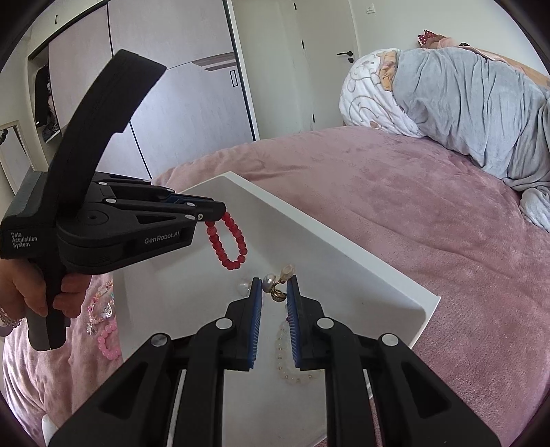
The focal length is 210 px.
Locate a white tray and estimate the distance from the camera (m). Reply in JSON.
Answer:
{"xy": [309, 220], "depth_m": 0.182}

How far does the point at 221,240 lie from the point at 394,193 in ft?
1.099

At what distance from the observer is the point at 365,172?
0.430 metres

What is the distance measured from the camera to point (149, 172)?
1.444 metres

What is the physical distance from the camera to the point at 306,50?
1689 mm

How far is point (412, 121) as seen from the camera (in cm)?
56.1

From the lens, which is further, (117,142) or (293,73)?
(293,73)

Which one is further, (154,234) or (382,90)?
(382,90)

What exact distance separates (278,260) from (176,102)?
1.574 meters

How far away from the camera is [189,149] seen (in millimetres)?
1482

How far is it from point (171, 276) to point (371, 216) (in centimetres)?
33.0

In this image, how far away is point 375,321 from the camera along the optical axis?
144 mm

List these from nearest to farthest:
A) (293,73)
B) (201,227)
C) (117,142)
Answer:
(201,227) < (117,142) < (293,73)

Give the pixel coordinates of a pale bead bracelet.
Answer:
(282, 347)

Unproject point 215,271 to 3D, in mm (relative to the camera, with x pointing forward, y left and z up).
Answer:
(277, 81, -58)

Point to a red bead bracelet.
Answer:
(229, 241)

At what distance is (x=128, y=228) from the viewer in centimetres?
8.0

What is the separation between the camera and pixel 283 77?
6.313ft

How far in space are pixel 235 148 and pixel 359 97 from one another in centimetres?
51.2

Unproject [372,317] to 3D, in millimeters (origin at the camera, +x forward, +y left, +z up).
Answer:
(147, -79, -72)
